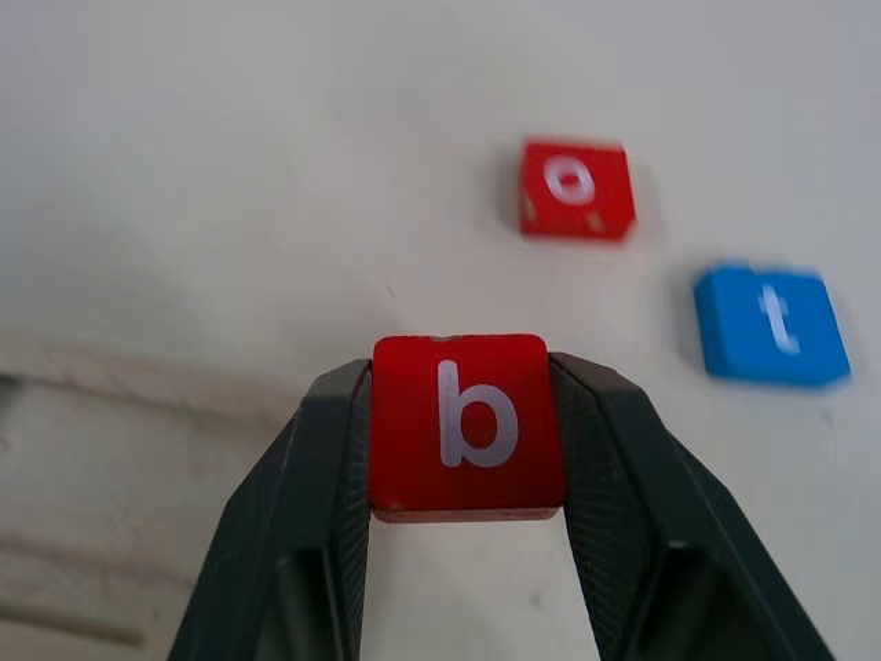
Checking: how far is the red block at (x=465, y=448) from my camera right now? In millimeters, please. 91 mm
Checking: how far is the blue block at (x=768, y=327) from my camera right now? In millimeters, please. 142 mm
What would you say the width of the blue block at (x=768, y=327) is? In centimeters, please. 3.5 cm
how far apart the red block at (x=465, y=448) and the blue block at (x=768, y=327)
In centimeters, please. 9.9 cm
